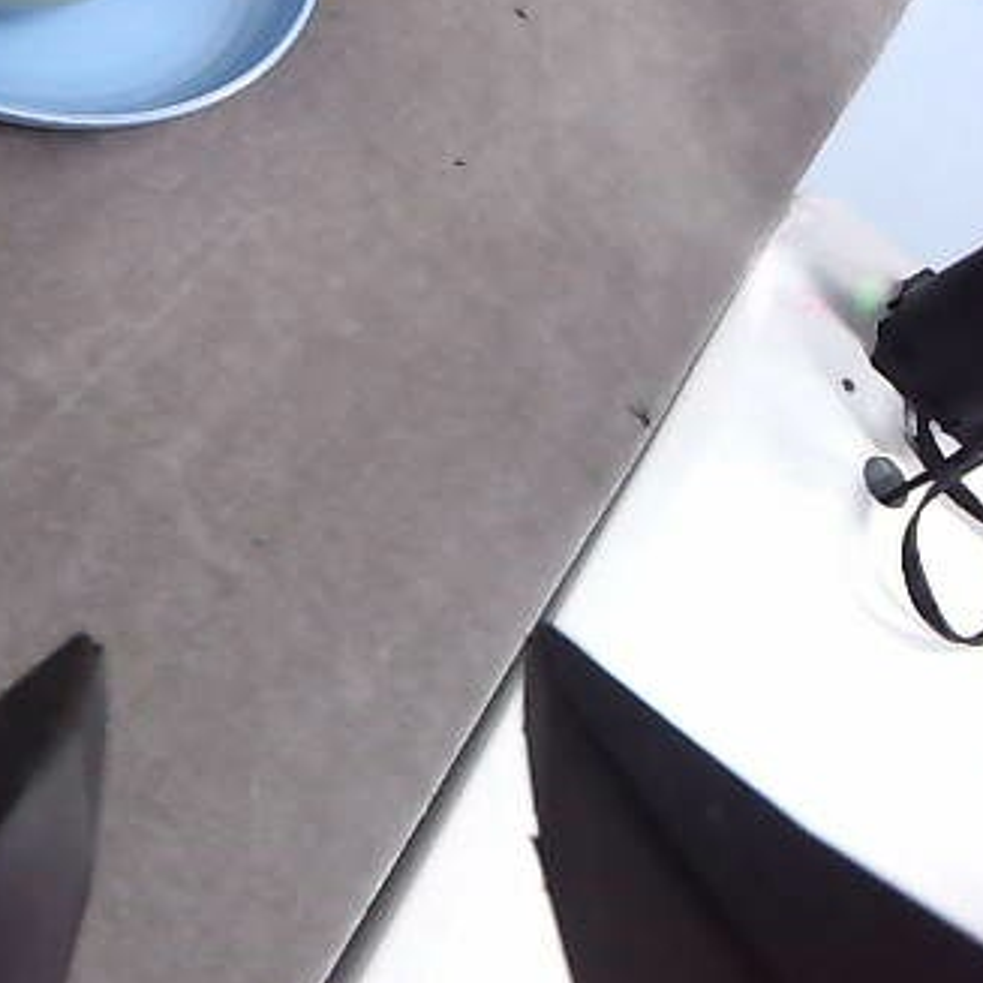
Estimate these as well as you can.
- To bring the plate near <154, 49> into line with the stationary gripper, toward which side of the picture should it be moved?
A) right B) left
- A
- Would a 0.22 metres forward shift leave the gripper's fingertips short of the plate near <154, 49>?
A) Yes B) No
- A
